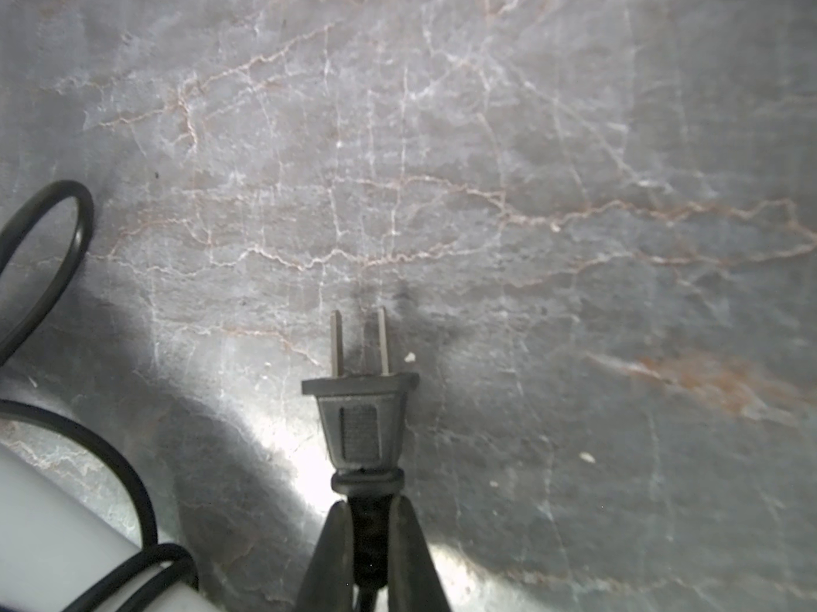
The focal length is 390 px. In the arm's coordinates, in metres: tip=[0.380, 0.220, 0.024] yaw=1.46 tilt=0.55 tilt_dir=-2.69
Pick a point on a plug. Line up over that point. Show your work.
Plug: pixel (361, 419)
Where the gripper would land: (372, 517)
Gap right in the image ≈ -0.001 m
Gap up in the image ≈ 0.023 m
Image right, in the arm's axes = (cos(yaw), sin(yaw)) = (cos(1.46), sin(1.46)) = (0.111, 0.994)
Image up, in the arm's axes = (-sin(yaw), cos(yaw)) = (-0.994, 0.111)
Move = gap right · image right + gap up · image up = -0.001 · (0.111, 0.994) + 0.023 · (-0.994, 0.111) = (-0.023, 0.002) m
Target = tip + move = (0.380, 0.220) + (-0.023, 0.002) = (0.357, 0.222) m
Length of the move = √((-0.023)² + 0.002²) = 0.023 m
Lined up to begin with (within 0.02 m)? 0.023 ≥ 0.02, so no
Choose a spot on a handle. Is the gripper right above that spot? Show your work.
Handle: pixel (1, 528)
Where the gripper would land: (372, 517)
Gap right in the image ≈ -0.089 m
Gap up in the image ≈ -0.006 m
Image right, in the arm's axes = (cos(yaw), sin(yaw)) = (cos(1.46), sin(1.46)) = (0.111, 0.994)
Image up, in the arm's axes = (-sin(yaw), cos(yaw)) = (-0.994, 0.111)
Move = gap right · image right + gap up · image up = -0.089 · (0.111, 0.994) + (-0.006) · (-0.994, 0.111) = (-0.004, -0.089) m
Target = tip + move = (0.380, 0.220) + (-0.004, -0.089) = (0.376, 0.131) m
Length of the move = √((-0.004)² + (-0.089)²) = 0.089 m
Lined up (within 0.02 m)? 0.089 ≥ 0.02, so no
